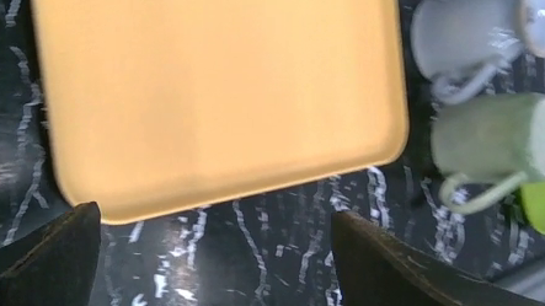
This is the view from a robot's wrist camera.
the mug near <502, 140> L/R of the gripper: right
the handle near <445, 91> left-right relation to gripper: right
approach-axis distance from the gripper tips to the handle near <445, 91>: 26.1 centimetres
the mug near <502, 140> distance to camera: 42.2 centimetres
